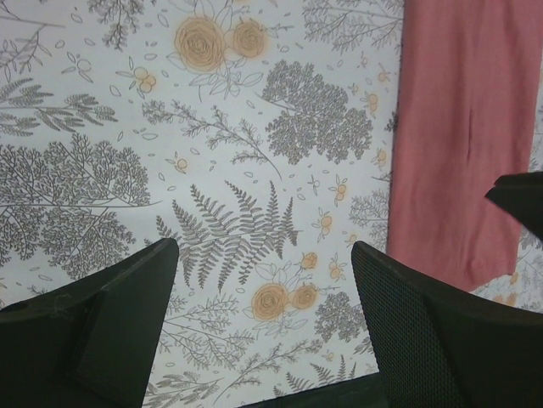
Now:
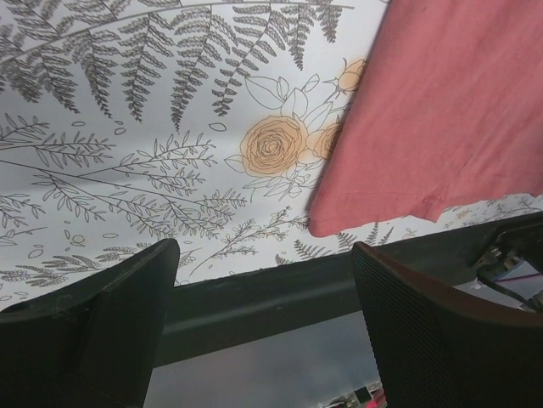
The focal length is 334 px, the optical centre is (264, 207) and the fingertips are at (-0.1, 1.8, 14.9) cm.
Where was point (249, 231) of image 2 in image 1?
[256, 363]
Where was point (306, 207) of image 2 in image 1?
[292, 344]
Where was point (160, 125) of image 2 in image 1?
[212, 290]
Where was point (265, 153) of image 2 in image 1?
[265, 305]
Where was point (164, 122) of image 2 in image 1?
[214, 289]
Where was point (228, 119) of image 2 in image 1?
[246, 286]
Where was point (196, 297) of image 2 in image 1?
out of view
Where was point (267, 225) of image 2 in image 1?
[267, 358]
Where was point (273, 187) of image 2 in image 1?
[270, 328]
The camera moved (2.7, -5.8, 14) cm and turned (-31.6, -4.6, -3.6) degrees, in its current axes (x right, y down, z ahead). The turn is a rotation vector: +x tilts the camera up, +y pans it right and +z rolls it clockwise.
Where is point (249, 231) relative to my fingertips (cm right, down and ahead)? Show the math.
In image 1: (256, 363)
Lens distortion: small
Corrected for the turn = (256, 363) rotated by (31.6, 4.6, 3.6) degrees = (280, 169)
Shift in y = 169 - 231 = -62 px
Pixels from centre = 169 - 207 = -38 px
Depth = (focal length · move down - pixels from centre · move ahead) / shift = (334 · (-5.8) - (-38) · 14) / (-62) = (-1937.2 - (-532)) / (-62) = -1405.2 / (-62) = 22.7 cm
Right of the camera = (x - centre x) · depth / focal length = (249 - 264) · 22.7 / 334 = -1.0 cm
Down from the camera = (y - centre y) · depth / focal length = (231 - 207) · 22.7 / 334 = 1.6 cm
From the fingertips = (right, down, depth) - fingertips = (-1.0, 1.6, 22.7) - (-0.1, 1.8, 14.9) = (-0.9, -0.2, 7.8) cm
If I closed now, would that point be between the fingertips? no
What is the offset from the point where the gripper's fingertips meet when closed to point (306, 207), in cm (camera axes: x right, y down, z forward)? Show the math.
In image 1: (292, 344)
Lens distortion: small
Corrected for the turn = (292, 344) rotated by (31.6, 4.6, 3.6) degrees = (315, 155)
Shift in y = 155 - 207 = -52 px
Pixels from centre = 155 - 207 = -52 px
Depth = (focal length · move down - pixels from centre · move ahead) / shift = (334 · (-5.8) - (-52) · 14) / (-52) = (-1937.2 - (-728)) / (-52) = -1209.2 / (-52) = 23.3 cm
Right of the camera = (x - centre x) · depth / focal length = (306 - 264) · 23.3 / 334 = 2.9 cm
Down from the camera = (y - centre y) · depth / focal length = (207 - 207) · 23.3 / 334 = 0.0 cm
From the fingertips = (right, down, depth) - fingertips = (2.9, 0.0, 23.3) - (-0.1, 1.8, 14.9) = (3.0, -1.8, 8.4) cm
If I closed now, would that point be between the fingertips? no
